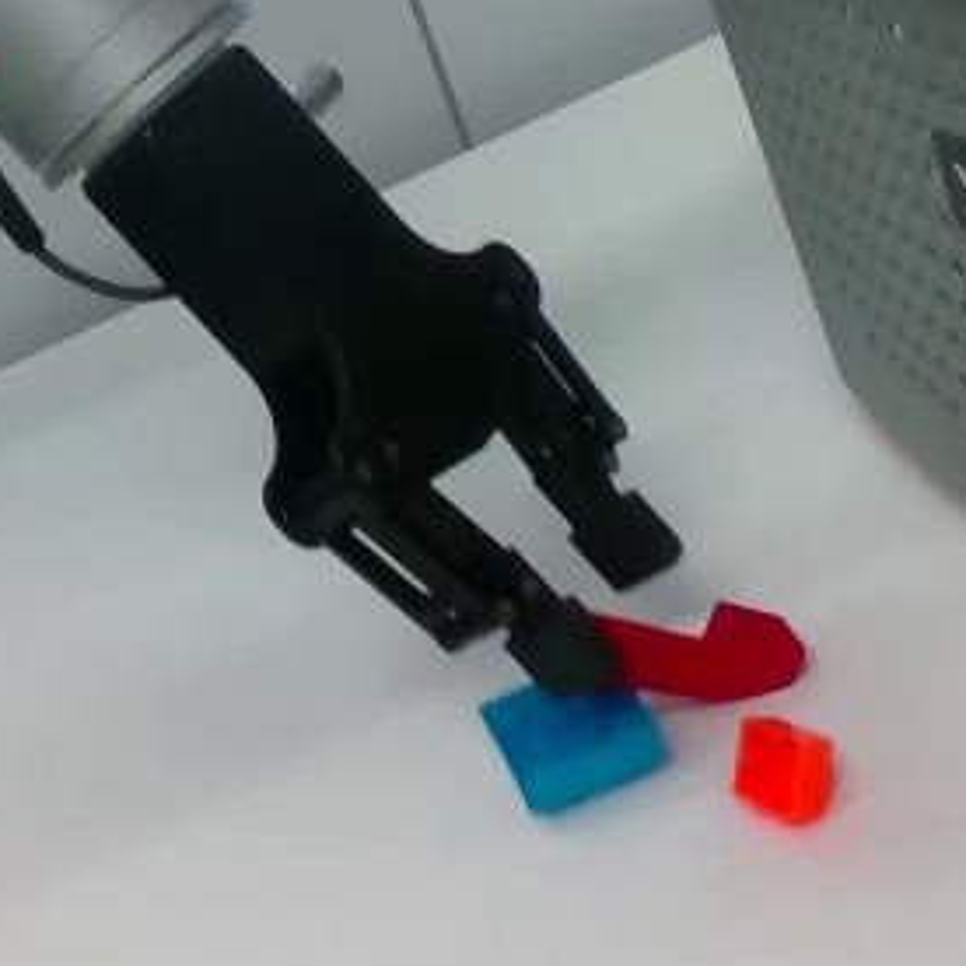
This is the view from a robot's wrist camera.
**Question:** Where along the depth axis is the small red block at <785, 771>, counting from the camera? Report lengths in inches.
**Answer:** 16.5 in, roughly.

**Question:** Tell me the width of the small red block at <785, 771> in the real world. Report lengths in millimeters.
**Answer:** About 19 mm, judging by the image.

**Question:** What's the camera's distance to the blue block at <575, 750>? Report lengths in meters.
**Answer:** Around 0.451 m.

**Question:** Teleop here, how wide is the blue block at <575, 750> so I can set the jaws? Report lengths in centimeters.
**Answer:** Close to 2.3 cm.

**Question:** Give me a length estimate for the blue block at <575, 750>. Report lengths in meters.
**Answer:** I'd guess 0.032 m.

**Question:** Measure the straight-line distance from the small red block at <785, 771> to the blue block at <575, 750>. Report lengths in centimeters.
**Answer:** roughly 4.9 cm

